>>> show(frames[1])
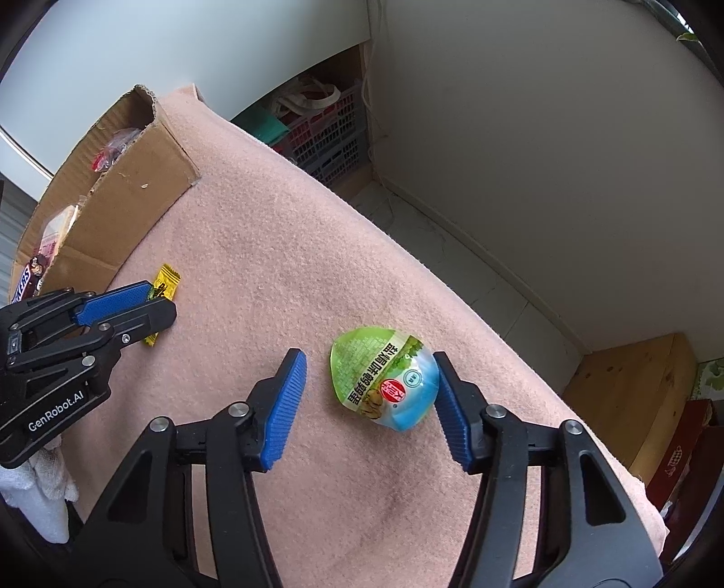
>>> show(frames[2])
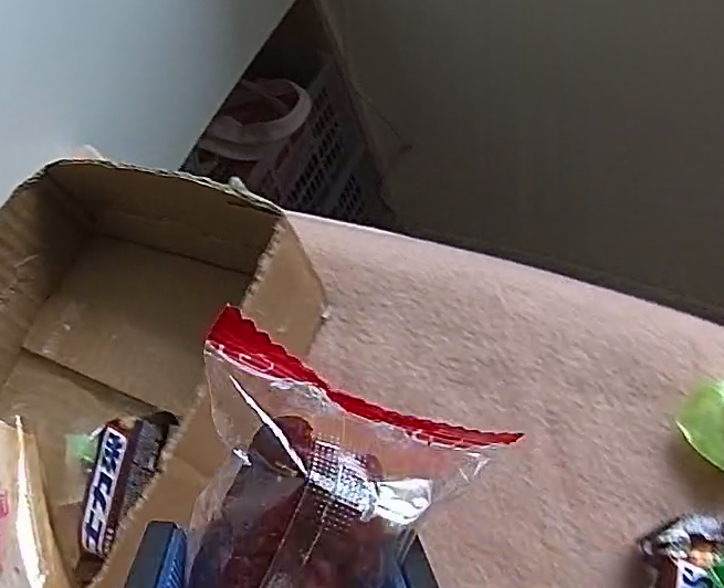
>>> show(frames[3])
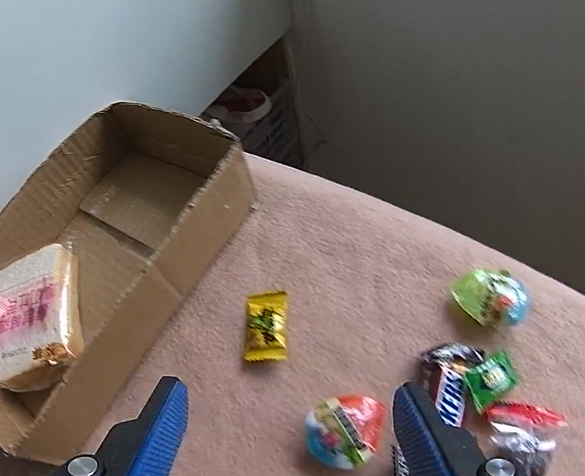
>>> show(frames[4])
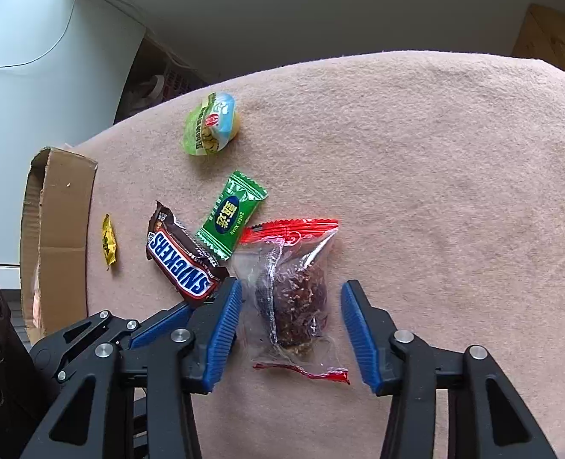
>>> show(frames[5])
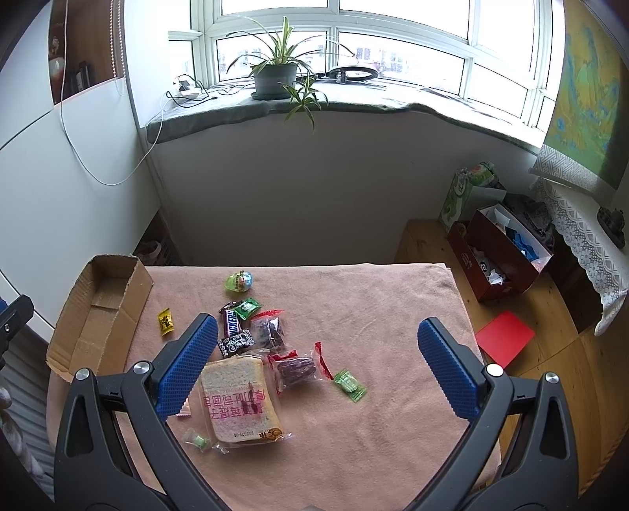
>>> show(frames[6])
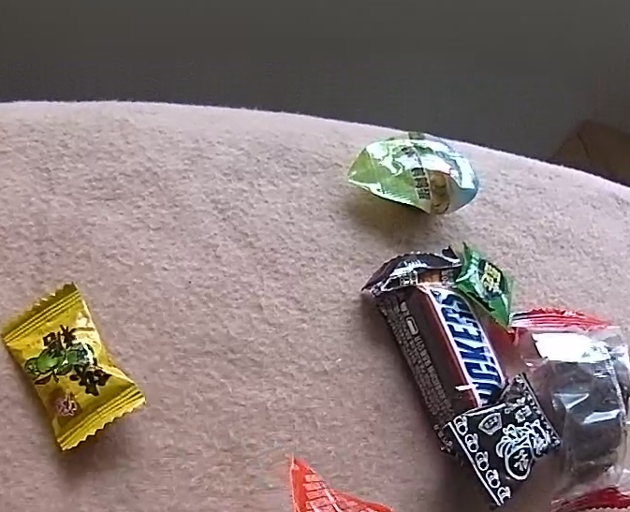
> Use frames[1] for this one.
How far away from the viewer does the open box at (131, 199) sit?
5.0 in
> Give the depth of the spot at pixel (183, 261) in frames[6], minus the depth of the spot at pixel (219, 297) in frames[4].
3.5 in
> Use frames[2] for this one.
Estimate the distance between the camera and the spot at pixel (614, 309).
10.8 in
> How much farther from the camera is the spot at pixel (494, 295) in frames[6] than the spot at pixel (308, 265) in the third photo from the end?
3.6 in
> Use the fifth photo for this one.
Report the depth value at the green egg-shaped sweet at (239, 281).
14.9 in
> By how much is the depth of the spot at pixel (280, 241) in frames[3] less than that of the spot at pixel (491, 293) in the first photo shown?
20.8 in
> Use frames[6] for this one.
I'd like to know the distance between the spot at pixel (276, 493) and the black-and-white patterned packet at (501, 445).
2.7 in
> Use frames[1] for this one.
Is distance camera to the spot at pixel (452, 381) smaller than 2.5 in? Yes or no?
No
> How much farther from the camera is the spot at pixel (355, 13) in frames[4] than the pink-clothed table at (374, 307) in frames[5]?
2.9 in
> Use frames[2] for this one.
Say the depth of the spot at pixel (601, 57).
25.7 in
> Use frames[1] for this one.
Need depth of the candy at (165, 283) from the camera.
5.5 in
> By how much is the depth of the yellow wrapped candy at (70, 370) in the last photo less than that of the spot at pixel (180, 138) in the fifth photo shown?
18.2 in
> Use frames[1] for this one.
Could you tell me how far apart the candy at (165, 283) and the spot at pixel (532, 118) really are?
21.2 in
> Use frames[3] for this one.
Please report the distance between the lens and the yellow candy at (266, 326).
10.0 in
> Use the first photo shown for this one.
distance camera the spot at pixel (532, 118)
13.6 in
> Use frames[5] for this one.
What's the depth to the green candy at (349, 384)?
11.1 in
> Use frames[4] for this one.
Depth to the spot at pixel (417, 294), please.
4.3 in
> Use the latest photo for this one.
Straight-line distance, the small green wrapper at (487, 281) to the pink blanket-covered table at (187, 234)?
4.2 in
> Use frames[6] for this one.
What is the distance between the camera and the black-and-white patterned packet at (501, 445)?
6.1 in
